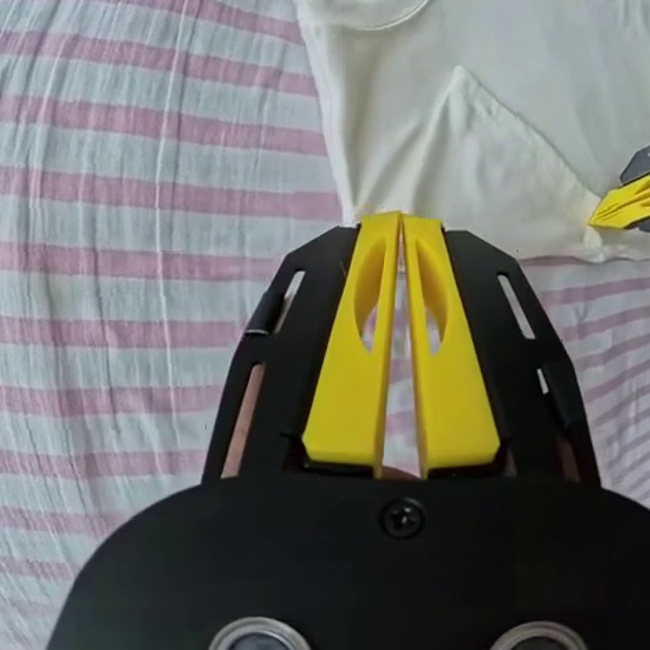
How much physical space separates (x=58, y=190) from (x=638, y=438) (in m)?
0.630

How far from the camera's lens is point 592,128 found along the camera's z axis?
0.965 ft

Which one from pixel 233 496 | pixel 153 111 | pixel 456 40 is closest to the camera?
pixel 233 496

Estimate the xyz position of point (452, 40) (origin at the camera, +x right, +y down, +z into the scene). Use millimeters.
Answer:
(92, -209, 227)

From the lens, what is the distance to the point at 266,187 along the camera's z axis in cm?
20.8

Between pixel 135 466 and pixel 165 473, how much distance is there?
0.68 inches

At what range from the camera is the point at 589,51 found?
0.952ft

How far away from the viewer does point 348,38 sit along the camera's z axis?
187mm

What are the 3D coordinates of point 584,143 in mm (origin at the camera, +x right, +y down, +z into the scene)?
(248, -163, 289)

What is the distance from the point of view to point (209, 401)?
219 mm

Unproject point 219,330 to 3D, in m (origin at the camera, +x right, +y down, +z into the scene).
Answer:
(-0.058, 0.005, 0.215)

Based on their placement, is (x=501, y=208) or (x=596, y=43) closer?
(x=501, y=208)

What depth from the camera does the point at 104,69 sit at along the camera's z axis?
161mm

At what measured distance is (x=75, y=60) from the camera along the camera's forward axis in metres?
0.154

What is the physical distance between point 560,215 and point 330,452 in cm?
30.6

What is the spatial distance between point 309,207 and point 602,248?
0.940 feet

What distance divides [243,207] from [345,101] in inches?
3.26

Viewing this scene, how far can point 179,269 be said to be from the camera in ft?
0.660

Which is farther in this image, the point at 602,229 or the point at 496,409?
the point at 602,229

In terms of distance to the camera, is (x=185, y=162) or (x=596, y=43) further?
(x=596, y=43)

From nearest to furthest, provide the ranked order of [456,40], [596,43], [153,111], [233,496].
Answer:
[233,496] → [153,111] → [456,40] → [596,43]

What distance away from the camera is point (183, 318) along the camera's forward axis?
0.679ft

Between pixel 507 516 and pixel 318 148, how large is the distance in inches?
8.19
